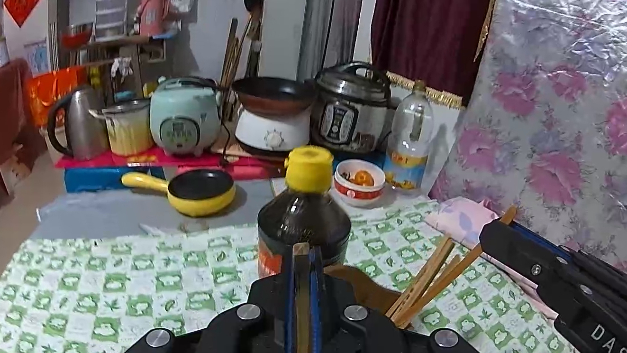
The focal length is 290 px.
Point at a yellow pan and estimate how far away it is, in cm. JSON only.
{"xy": [196, 191], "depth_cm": 58.8}
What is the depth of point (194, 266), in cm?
43.9
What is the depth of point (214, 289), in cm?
40.3
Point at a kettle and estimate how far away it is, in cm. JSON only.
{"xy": [86, 132], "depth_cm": 70.6}
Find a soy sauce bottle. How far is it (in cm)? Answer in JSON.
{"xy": [304, 213], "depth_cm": 20.8}
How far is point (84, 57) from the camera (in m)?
1.493
